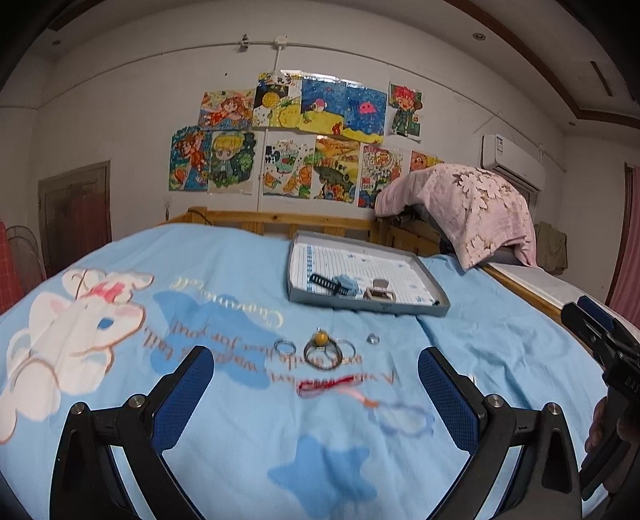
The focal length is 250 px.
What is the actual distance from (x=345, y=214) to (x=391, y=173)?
386 millimetres

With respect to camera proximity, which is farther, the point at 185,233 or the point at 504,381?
the point at 185,233

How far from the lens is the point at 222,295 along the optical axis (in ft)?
1.243

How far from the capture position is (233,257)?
1.518 feet

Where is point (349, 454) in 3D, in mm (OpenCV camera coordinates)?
(28, 150, 172)

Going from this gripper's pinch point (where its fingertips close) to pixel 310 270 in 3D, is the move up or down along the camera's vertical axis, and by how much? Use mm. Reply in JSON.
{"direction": "up", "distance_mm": 53}

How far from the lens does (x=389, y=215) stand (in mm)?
1182

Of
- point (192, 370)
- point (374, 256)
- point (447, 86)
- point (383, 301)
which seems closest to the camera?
point (192, 370)

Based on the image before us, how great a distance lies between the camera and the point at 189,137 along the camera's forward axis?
3.503 ft

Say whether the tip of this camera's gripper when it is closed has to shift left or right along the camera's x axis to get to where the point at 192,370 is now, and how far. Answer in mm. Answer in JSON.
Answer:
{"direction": "left", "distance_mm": 50}

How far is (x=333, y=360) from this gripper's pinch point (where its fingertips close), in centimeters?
21.1

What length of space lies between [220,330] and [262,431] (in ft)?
0.513

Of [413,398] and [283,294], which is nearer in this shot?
[413,398]

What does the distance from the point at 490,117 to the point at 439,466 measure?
2.162 meters

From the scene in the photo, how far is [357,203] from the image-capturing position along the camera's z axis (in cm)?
136.7

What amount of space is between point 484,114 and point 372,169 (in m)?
1.121

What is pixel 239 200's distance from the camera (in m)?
1.258

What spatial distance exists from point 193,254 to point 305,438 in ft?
1.246

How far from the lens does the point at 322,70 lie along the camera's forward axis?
3.374ft

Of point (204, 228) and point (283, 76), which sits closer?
point (204, 228)

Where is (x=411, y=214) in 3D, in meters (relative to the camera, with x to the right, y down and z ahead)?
(0.456, -0.313, 1.107)

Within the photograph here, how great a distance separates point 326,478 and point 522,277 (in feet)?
2.535

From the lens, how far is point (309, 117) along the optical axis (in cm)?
114.0

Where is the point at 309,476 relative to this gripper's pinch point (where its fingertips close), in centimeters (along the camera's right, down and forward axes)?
(-0.6, 12.4, 2.1)

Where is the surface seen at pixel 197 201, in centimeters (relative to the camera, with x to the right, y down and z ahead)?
(-66.9, -43.4, 121.4)

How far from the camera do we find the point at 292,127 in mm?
1149

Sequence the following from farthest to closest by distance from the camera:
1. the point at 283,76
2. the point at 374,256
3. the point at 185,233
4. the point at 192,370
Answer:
the point at 283,76, the point at 374,256, the point at 185,233, the point at 192,370
